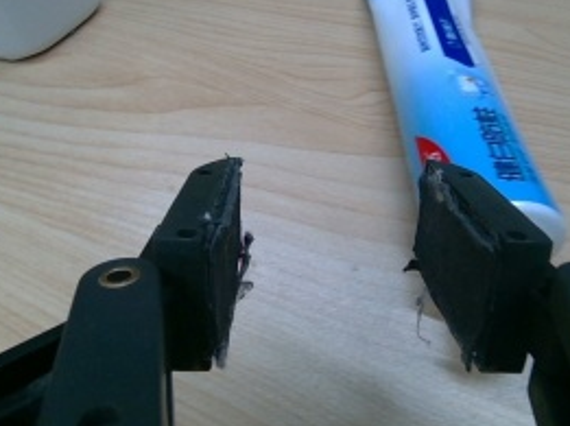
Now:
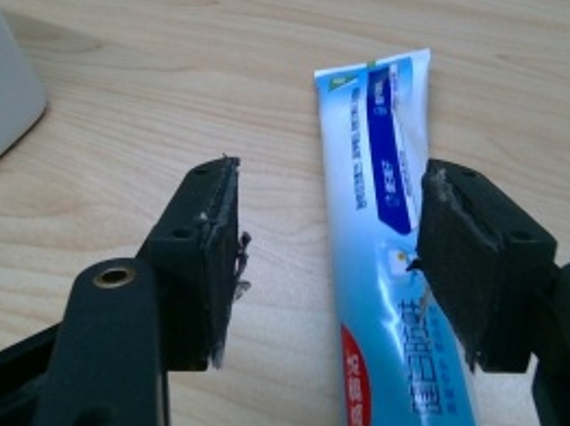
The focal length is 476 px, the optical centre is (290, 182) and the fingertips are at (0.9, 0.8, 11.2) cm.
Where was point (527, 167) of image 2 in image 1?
[565, 50]
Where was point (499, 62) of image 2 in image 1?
out of view
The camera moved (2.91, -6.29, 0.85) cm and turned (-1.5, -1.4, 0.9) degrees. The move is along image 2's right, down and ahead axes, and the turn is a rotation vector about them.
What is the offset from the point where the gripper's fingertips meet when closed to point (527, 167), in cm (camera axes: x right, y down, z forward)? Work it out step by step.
In image 1: (565, 50)
Lens distortion: small
With the camera's turn undone = (565, 50) rotated by (1.5, 1.4, -0.9) degrees = (581, 30)
Disparity in y = 30 - 167 = -137 px
Pixels from centre = 30 - 182 = -152 px
Depth = (focal length · move down - pixels from centre · move ahead) / disparity = (476 · (-6.29) - (-152) · 0.85) / (-137) = (-2994.04 - (-129.2)) / (-137) = -2864.84 / (-137) = 20.9 cm
Right of the camera = (x - centre x) · depth / focal length = (527 - 290) · 20.9 / 476 = 10.4 cm
Down from the camera = (y - centre y) · depth / focal length = (167 - 182) · 20.9 / 476 = -0.7 cm
From the fingertips = (right, down, depth) - fingertips = (10.4, -0.7, 20.9) - (0.9, 0.8, 11.2) = (9.5, -1.5, 9.7) cm
Is that point where the fingertips would close? no
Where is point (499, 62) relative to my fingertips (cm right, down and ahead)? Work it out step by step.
In image 1: out of view, so can't triangulate
Estimated depth ≈ 25.1 cm
Right of the camera = (x - centre x) · depth / focal length = (499 - 290) · 25.1 / 476 = 11.0 cm
Down from the camera = (y - centre y) · depth / focal length = (62 - 182) · 25.1 / 476 = -6.3 cm
From the fingertips = (right, down, depth) - fingertips = (11.0, -6.3, 25.1) - (0.9, 0.8, 11.2) = (10.1, -7.1, 13.9) cm
Is that point where the fingertips would close? no
